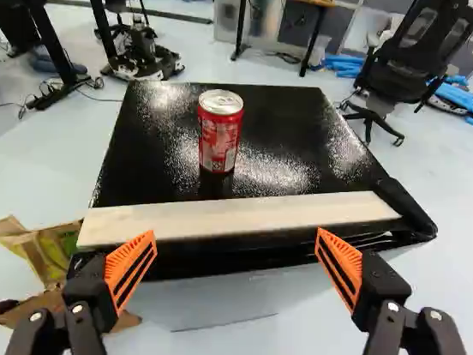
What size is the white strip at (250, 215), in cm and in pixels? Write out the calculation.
True span ≈ 42.4 cm
Edges: (82, 228), (388, 205)
Span in the image = √((388 − 82)² + (228 − 205)²) = 307 px
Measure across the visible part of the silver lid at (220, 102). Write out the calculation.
True span ≈ 5.6 cm
Edges: (198, 99), (243, 105)
Span in the image = √((243 − 198)² + (105 − 99)²) = 45 px
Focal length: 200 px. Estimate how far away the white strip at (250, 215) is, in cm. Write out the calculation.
Distance from the camera = focal length × true span / span in the image = 200 × 42.4 / 307 = 27.6 cm
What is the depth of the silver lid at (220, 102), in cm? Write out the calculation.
Distance from the camera = focal length × true span / span in the image = 200 × 5.6 / 45 = 24.9 cm
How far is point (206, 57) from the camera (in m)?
2.50
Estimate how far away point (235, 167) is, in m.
0.33
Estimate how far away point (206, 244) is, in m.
0.25
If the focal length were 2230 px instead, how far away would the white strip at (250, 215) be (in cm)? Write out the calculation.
Distance from the camera = focal length × true span / span in the image = 2230 × 42.4 / 307 = 308.0 cm
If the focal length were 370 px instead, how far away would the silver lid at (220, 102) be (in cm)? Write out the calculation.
Distance from the camera = focal length × true span / span in the image = 370 × 5.6 / 45 = 46.0 cm
